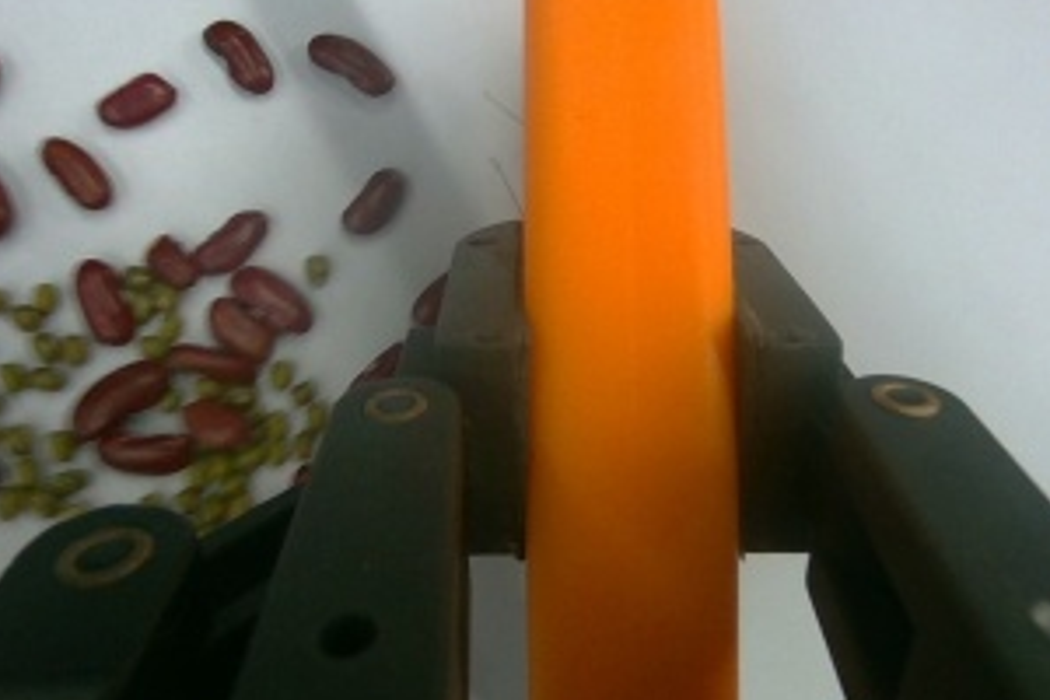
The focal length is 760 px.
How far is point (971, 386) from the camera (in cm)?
19.1
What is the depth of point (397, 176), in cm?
15.1
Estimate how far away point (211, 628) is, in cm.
6.1
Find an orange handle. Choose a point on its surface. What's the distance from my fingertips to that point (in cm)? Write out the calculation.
Where the fingertips would meet: at (607, 355), depth: about 11.2 cm
Orange handle: at (628, 292), depth: about 6.5 cm
Forward = object depth - fingertip depth = 6.5 - 11.2 = -4.7 cm
Right of the fingertips: about -0.2 cm
Down from the fingertips: about -0.9 cm
Distance = sqrt(forward^2 + right^2 + down^2) = sqrt((-4.7)^2 + (-0.2)^2 + (-0.9)^2) = 4.8 cm
